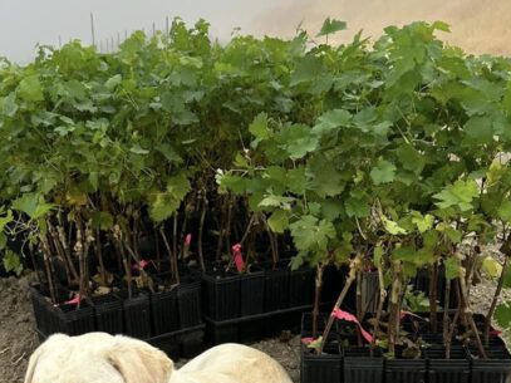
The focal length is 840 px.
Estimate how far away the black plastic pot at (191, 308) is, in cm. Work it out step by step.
Edges: (188, 281), (192, 328)
True span ≈ 26.9 cm
Span in pixels = √((192 − 188)² + (328 − 281)²) = 47 px
Depth = focal length × true span / span in pixels = 840 × 26.9 / 47 = 480.8 cm
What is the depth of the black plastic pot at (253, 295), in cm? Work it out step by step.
Edges: (251, 273), (252, 317)
True span ≈ 25.3 cm
Span in pixels = √((252 − 251)² + (317 − 273)²) = 44 px
Depth = focal length × true span / span in pixels = 840 × 25.3 / 44 = 483.0 cm
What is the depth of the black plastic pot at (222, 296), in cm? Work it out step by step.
Edges: (222, 276), (222, 322)
True span ≈ 26.5 cm
Span in pixels = 322 − 276 = 46 px
Depth = focal length × true span / span in pixels = 840 × 26.5 / 46 = 483.9 cm
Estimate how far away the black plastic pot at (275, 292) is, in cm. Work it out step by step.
Edges: (277, 268), (276, 311)
True span ≈ 25.0 cm
Span in pixels = √((277 − 276)² + (311 − 268)²) = 43 px
Depth = focal length × true span / span in pixels = 840 × 25.0 / 43 = 488.4 cm
